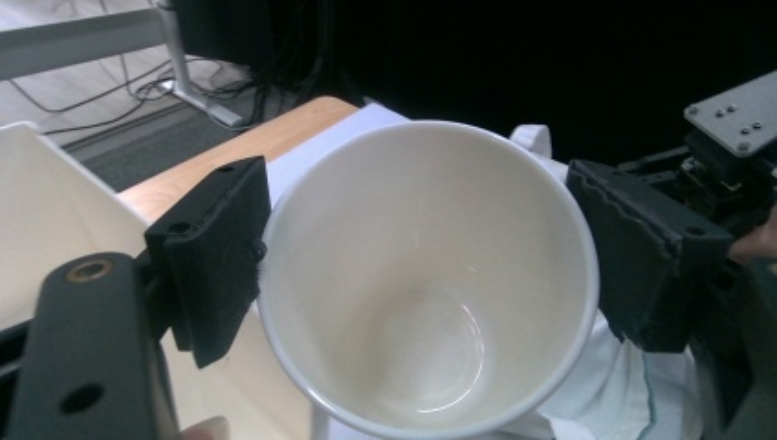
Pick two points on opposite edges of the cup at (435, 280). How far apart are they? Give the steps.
Physical size ≈ 7.6 cm
Edge pixels: (261, 280), (596, 280)
Size in pixels = 596 − 261 = 335 px
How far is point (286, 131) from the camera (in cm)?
60.3
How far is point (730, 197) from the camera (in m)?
0.276
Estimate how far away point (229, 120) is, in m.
1.669
